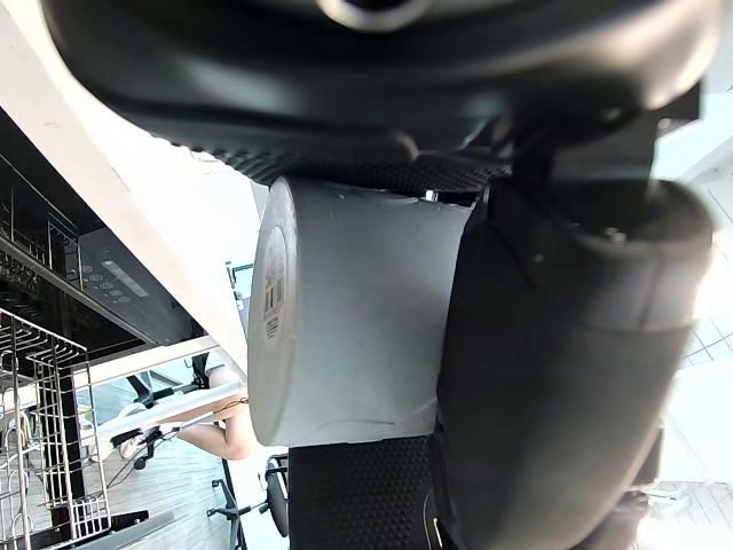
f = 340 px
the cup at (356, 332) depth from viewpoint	6.7 cm.
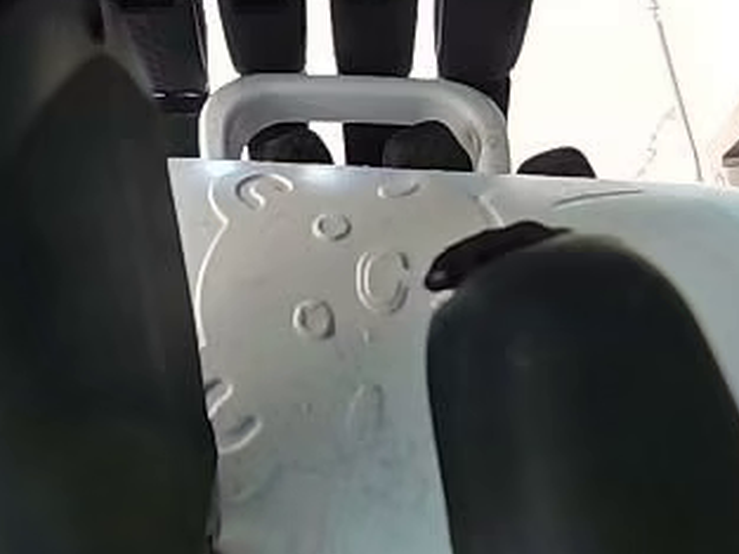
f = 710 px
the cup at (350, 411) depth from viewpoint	8.1 cm.
